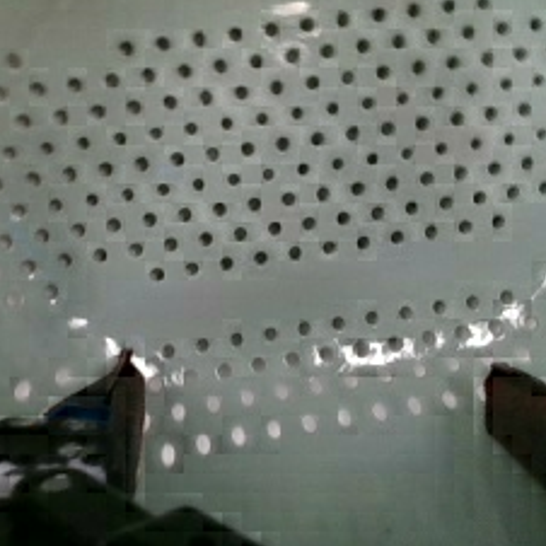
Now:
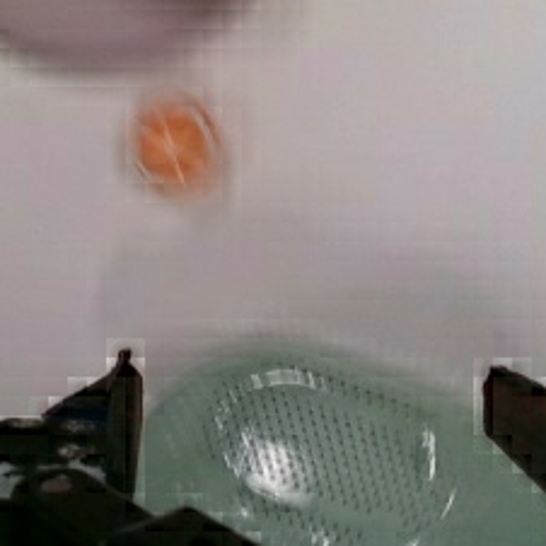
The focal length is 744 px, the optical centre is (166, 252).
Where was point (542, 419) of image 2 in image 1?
on the gripper
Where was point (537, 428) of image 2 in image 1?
on the gripper
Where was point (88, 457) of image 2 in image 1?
on the gripper
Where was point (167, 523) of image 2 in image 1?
on the gripper
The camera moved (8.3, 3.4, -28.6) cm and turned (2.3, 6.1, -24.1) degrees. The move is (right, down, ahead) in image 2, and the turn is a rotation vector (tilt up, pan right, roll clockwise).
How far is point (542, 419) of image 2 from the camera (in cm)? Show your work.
Same point in image 1: it moves with the camera, so can't triangulate
Estimated depth ≈ 15.0 cm
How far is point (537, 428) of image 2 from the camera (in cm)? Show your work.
Same point in image 1: it moves with the camera, so can't triangulate
Estimated depth ≈ 15.1 cm
